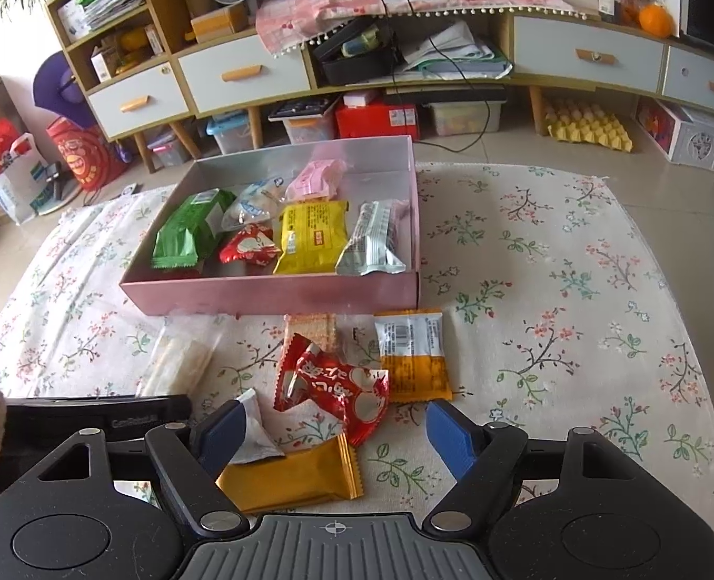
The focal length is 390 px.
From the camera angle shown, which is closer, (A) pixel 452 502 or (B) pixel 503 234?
(A) pixel 452 502

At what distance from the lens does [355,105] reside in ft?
3.246

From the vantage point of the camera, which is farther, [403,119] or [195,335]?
[403,119]

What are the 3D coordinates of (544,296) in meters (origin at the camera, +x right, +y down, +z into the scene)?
(0.141, 0.004, 0.273)

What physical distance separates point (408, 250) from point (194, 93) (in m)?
0.999

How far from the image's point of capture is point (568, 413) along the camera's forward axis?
0.211 meters

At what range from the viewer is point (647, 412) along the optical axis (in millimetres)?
196

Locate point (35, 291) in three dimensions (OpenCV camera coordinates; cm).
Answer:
(-41.1, -0.4, 38.1)

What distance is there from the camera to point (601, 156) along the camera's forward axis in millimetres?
904

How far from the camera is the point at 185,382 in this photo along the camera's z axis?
0.247m

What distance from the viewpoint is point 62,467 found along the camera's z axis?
6.0 centimetres

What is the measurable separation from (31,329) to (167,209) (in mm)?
222

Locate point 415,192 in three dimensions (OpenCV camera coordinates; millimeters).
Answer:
(47, -79, 308)

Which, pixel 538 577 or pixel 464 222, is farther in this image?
pixel 464 222

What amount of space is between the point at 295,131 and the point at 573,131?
814 mm

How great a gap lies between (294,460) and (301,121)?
1025 mm

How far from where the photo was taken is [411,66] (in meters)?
0.872

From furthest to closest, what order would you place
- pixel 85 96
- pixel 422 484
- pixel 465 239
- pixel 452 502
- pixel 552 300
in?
pixel 85 96 > pixel 465 239 > pixel 552 300 > pixel 422 484 > pixel 452 502

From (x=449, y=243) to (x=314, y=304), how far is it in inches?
4.93

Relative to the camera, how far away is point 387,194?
0.378m

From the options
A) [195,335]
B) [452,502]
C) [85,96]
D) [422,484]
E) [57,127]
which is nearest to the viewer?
[452,502]

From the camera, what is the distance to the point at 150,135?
3.710ft

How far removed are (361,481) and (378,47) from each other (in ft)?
3.144
